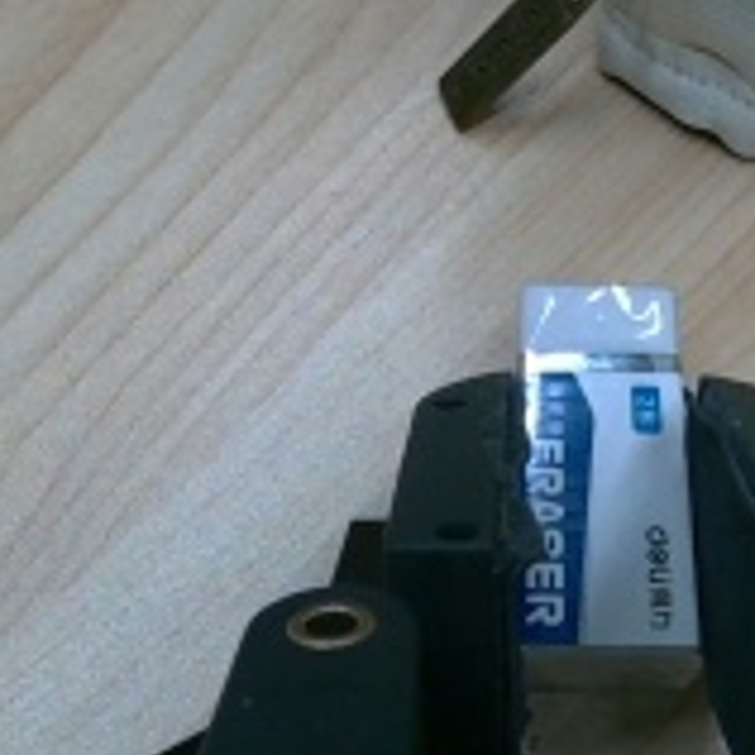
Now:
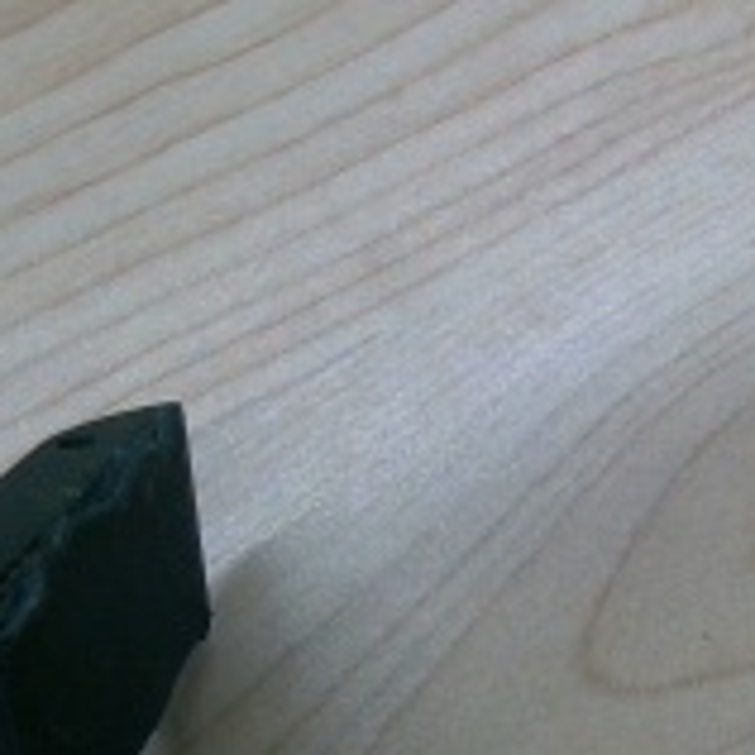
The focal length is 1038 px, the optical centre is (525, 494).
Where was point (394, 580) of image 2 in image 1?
out of view
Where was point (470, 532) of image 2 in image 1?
out of view
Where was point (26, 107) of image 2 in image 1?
out of view
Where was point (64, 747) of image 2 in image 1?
on the gripper
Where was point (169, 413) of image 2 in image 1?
on the gripper
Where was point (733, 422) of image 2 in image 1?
out of view
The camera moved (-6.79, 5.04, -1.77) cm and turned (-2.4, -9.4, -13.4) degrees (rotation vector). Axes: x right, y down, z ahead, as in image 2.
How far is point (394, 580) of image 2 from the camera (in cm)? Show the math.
Match in image 1: out of view, so can't triangulate
Depth ≈ 10.3 cm
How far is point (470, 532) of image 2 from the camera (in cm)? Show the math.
Match in image 1: out of view, so can't triangulate
Depth ≈ 10.4 cm
